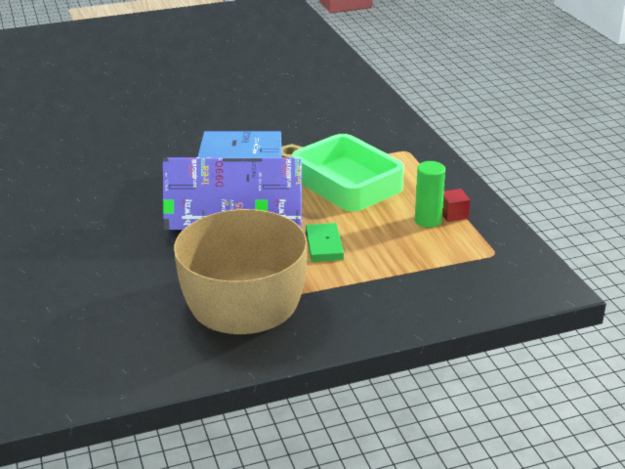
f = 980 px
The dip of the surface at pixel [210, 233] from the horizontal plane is 87 degrees.
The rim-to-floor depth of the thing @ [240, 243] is 6.6 cm.
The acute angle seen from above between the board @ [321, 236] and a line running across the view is 84 degrees.
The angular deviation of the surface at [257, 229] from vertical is 3 degrees.
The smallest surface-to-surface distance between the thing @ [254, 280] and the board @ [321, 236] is 3.8 cm.
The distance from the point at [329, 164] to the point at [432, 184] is 19.3 cm.
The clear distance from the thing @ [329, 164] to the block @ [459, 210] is 6.1 cm.
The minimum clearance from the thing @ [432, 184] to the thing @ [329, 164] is 5.3 cm.
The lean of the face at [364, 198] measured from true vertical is 0 degrees.
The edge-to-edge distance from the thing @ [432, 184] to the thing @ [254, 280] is 17.2 cm.
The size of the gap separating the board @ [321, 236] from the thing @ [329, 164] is 4.3 cm.
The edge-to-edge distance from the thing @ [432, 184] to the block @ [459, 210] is 0.4 cm.
